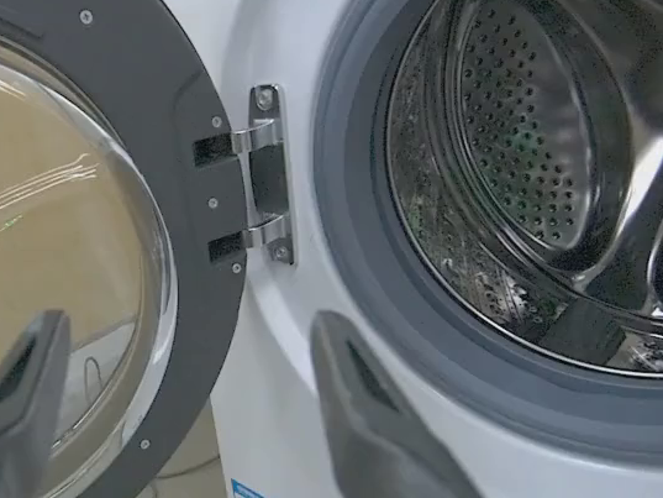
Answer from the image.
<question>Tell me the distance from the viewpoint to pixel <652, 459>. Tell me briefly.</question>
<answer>Estimated at 39.6 cm.</answer>
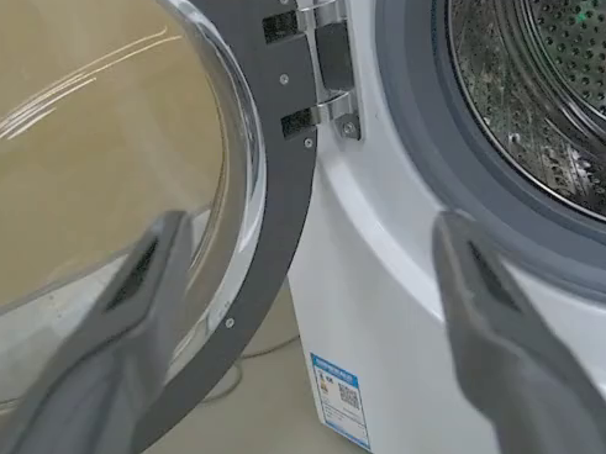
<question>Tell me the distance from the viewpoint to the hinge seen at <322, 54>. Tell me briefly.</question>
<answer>Estimated at 46.1 cm.</answer>
